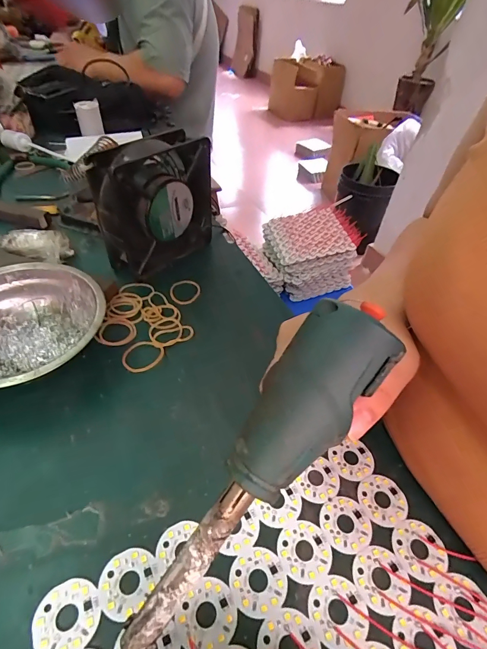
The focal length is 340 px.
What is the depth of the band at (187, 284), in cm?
35.6
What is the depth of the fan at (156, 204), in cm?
36.0
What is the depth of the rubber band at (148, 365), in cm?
29.2
